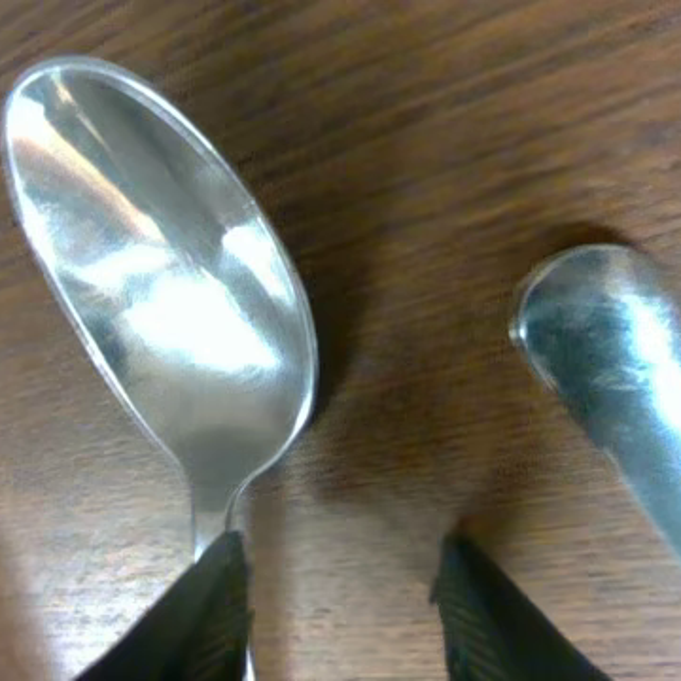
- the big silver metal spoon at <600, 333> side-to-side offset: right by 3.4 cm
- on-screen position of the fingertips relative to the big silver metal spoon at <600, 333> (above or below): below
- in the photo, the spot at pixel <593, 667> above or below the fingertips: below
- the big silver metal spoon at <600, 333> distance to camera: 8.0 cm
